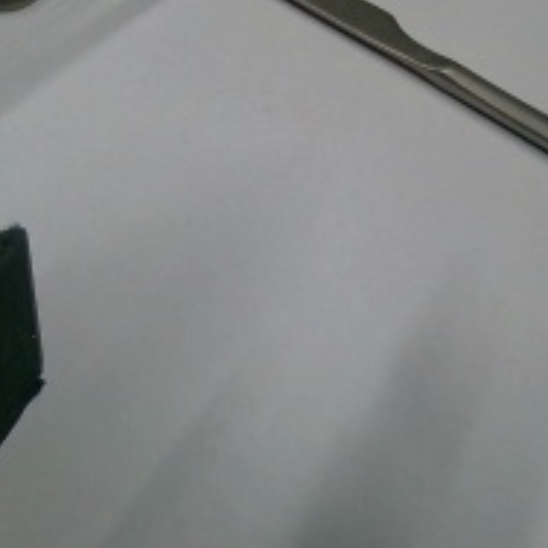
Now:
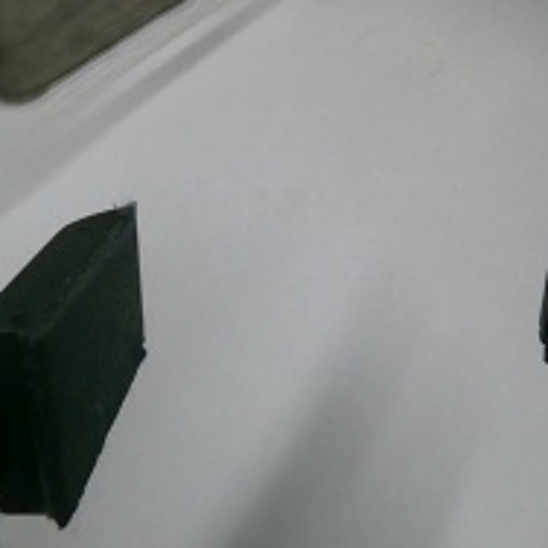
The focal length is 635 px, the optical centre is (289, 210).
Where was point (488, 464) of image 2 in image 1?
[501, 392]
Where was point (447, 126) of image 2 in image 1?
[463, 51]
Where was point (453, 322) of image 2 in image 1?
[466, 248]
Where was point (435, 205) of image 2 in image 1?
[449, 130]
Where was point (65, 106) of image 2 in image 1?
[57, 16]
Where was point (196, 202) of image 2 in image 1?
[196, 119]
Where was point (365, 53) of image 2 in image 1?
out of view
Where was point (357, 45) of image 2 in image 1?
out of view
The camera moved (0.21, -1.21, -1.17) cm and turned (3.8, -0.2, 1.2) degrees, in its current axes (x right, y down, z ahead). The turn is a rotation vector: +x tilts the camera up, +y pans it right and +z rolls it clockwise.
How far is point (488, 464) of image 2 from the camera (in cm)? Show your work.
Same point in image 1: (501, 392)
Lens distortion: small
With the camera's turn undone = (501, 392) rotated by (-3.8, 0.2, -1.2) degrees = (512, 434)
Shift in y = 434 − 464 = -30 px
Pixels from centre = 434 − 210 = 224 px
Depth = (focal length × move down − pixels from centre × move ahead) / shift = (635 × (-1.21) − 224 × (-1.17)) / (-30) = (-768.35 − (-262.08)) / (-30) = -506.27 / (-30) = 16.9 cm
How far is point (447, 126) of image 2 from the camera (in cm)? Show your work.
Same point in image 1: (463, 51)
Lens distortion: small
With the camera's turn undone = (463, 51) rotated by (-3.8, 0.2, -1.2) degrees = (460, 91)
Shift in y = 91 − 126 = -35 px
Pixels from centre = 91 − 210 = -119 px
Depth = (focal length × move down − pixels from centre × move ahead) / shift = (635 × (-1.21) − (-119) × (-1.17)) / (-35) = (-768.35 − 139.23) / (-35) = -907.58 / (-35) = 25.9 cm
